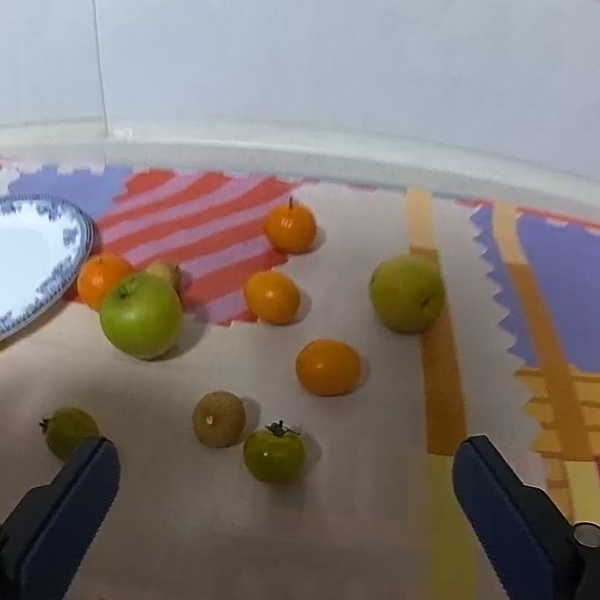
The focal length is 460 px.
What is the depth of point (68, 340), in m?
0.275
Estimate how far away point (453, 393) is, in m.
0.257
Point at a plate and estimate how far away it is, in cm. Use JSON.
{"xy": [3, 259], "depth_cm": 33.5}
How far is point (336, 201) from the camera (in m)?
0.404
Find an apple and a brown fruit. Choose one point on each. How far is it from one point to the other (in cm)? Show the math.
Apple: at (141, 309), depth ≈ 24.3 cm
Brown fruit: at (220, 415), depth ≈ 21.5 cm
Gap in the image plane ≈ 7.0 cm
Depth gap = 24.3 - 21.5 = 2.8 cm
Straight-line distance = sqrt(gap in the image plane^2 + depth gap^2) = sqrt(7.0^2 + 2.8^2) = 7.5 cm
